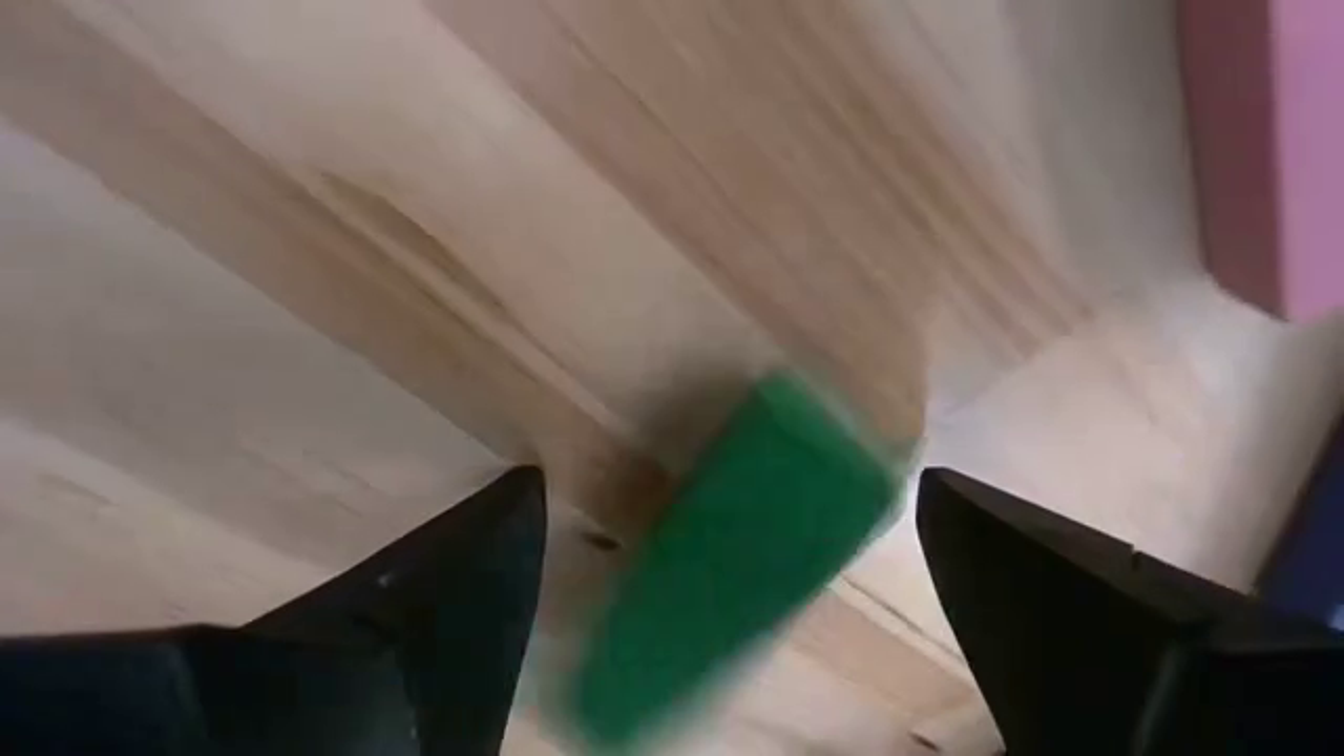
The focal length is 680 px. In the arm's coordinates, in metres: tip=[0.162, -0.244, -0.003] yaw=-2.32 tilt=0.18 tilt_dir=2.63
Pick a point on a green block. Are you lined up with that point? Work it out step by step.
Green block: at (723, 557)
Where the gripper would land: (751, 494)
Error right in the picture ~ -0.004 m
Error up in the picture ~ -0.012 m
Picture right, in the arm's axes = (cos(yaw), sin(yaw)) = (cos(-2.32), sin(-2.32)) = (-0.681, -0.732)
Picture up, in the arm's axes = (-sin(yaw), cos(yaw)) = (0.732, -0.681)
Move = error right * picture right + error up * picture up = -0.004 * (-0.681, -0.732) + (-0.012) * (0.732, -0.681) = (-0.006, 0.011) m
Goal = tip + move = (0.162, -0.244) + (-0.006, 0.011) = (0.156, -0.233) m
Distance to move = sqrt((-0.006)**2 + 0.011**2) = 0.013 m
Lined up (within 0.02 m)? 0.013 < 0.02, so yes
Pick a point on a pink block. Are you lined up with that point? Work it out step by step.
Pink block: at (1271, 145)
Where the gripper would land: (751, 494)
Error right in the picture ~ 0.055 m
Error up in the picture ~ 0.055 m
Picture right, in the arm's axes = (cos(yaw), sin(yaw)) = (cos(-2.32), sin(-2.32)) = (-0.681, -0.732)
Picture up, in the arm's axes = (-sin(yaw), cos(yaw)) = (0.732, -0.681)
Move = error right * picture right + error up * picture up = 0.055 * (-0.681, -0.732) + 0.055 * (0.732, -0.681) = (0.003, -0.078) m
Goal = tip + move = (0.162, -0.244) + (0.003, -0.078) = (0.165, -0.322) m
Distance to move = sqrt(0.003**2 + (-0.078)**2) = 0.078 m
Lined up (within 0.02 m)? 0.078 >= 0.02, so no
